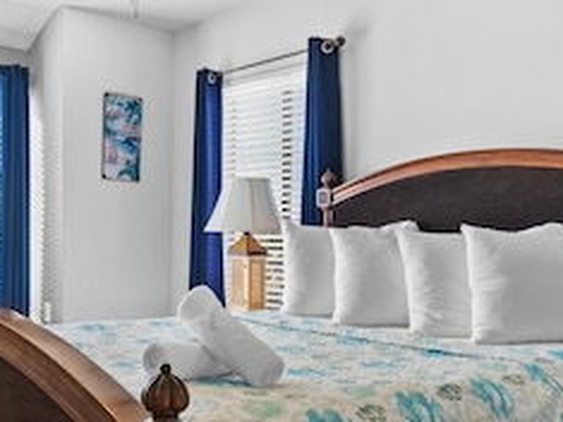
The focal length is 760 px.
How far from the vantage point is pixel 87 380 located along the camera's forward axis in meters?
1.40

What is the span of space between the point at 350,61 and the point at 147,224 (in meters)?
1.76

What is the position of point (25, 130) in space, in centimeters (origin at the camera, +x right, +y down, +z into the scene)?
(-172, -54, 486)

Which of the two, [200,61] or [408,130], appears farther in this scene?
[200,61]

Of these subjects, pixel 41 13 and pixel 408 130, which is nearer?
pixel 408 130

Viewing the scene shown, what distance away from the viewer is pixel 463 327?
3000 millimetres

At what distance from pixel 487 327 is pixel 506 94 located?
126 centimetres

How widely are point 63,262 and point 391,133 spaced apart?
2119mm

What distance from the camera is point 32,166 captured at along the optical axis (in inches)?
196

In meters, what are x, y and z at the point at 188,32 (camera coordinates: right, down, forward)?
(-0.66, -1.22, 5.14)

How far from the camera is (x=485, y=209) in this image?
3.44 meters

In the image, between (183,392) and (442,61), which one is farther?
(442,61)

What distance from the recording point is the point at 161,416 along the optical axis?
122cm

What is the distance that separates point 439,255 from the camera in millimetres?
3113

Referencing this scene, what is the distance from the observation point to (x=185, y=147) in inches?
201

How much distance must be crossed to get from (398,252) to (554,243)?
0.64 metres

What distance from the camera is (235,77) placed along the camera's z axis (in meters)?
4.79

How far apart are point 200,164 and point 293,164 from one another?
2.18 feet

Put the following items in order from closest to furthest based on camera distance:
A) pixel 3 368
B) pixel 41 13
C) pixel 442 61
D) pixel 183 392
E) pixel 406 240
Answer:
1. pixel 183 392
2. pixel 3 368
3. pixel 406 240
4. pixel 442 61
5. pixel 41 13

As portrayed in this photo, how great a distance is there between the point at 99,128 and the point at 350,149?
1.66 m

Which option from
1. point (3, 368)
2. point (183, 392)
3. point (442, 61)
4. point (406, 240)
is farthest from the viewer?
point (442, 61)

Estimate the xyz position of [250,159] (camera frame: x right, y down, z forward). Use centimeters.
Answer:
(-21, -32, 475)

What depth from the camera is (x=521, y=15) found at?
3.54 meters
